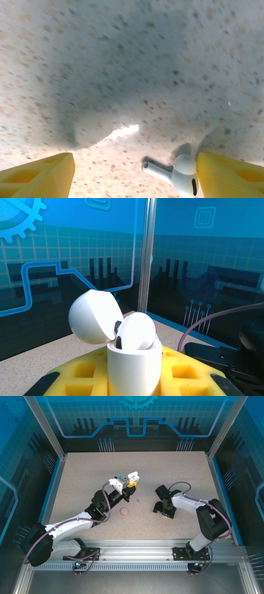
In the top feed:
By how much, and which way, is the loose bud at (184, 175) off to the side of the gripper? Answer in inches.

right 1

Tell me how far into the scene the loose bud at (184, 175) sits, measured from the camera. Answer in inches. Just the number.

4

